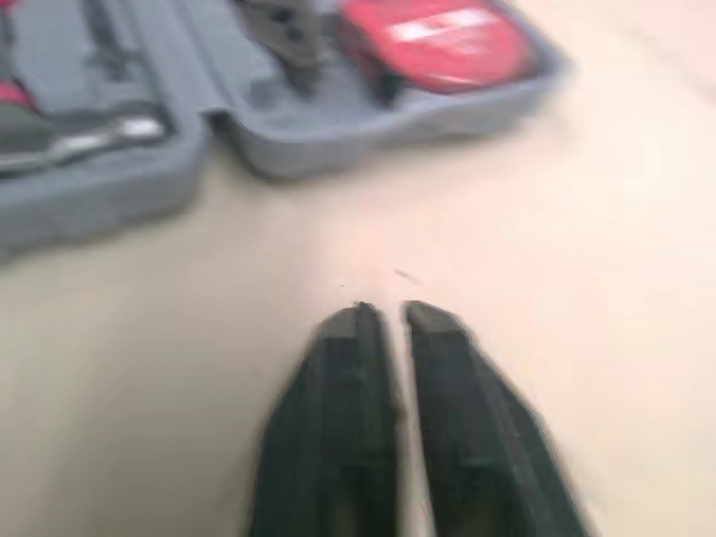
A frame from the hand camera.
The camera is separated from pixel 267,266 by 13 cm.
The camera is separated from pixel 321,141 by 13 cm.
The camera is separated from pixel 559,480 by 6 cm.
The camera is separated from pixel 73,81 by 13 cm.
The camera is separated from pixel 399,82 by 15 cm.
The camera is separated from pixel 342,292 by 13 cm.
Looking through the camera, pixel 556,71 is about 17 cm away.
